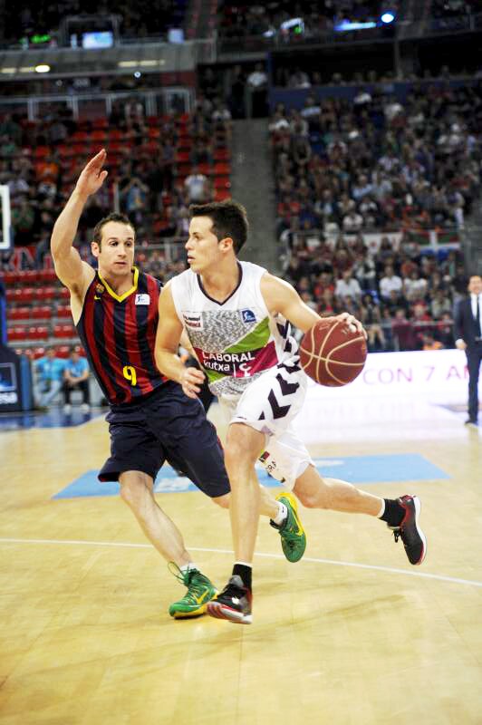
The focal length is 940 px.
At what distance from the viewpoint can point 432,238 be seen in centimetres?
1831

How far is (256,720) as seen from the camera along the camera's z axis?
3102 millimetres

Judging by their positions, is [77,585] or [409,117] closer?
[77,585]

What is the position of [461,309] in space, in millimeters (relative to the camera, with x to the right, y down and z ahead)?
(2889, -694, 12359)

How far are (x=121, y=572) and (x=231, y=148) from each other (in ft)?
68.2

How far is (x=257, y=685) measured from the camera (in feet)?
11.3

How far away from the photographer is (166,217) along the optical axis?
2214 cm

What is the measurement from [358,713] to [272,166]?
22264 millimetres

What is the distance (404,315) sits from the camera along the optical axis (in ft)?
56.2

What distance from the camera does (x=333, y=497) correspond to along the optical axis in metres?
4.85

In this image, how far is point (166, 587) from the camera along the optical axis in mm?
5086

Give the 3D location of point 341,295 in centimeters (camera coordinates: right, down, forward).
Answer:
(190, -126, 1789)

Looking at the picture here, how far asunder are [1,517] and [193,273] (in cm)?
369

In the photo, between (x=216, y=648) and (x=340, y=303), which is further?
(x=340, y=303)

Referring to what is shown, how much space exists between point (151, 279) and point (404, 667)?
2.42 m

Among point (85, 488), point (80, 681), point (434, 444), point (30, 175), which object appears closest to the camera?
point (80, 681)

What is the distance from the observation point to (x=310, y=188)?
2236 cm

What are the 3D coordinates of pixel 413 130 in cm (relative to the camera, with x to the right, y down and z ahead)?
(432, -580, 2364)

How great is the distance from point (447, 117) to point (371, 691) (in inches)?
897

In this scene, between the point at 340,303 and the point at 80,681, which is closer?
the point at 80,681

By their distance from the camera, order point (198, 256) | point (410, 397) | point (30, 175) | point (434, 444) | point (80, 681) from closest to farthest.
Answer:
point (80, 681), point (198, 256), point (434, 444), point (410, 397), point (30, 175)

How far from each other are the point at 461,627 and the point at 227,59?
23.9m

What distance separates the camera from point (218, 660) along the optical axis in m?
3.80
